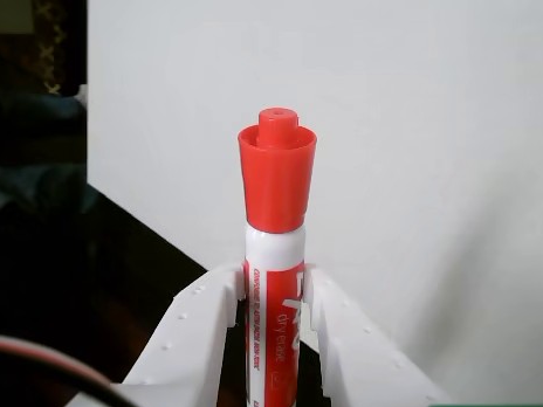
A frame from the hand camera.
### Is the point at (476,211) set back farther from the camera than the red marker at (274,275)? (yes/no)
Yes

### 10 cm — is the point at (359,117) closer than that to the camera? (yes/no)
No

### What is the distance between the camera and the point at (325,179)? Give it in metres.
0.262 m

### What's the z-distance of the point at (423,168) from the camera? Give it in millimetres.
224 mm

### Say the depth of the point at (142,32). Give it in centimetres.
32.1 cm

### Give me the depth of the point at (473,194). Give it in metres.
0.212 m

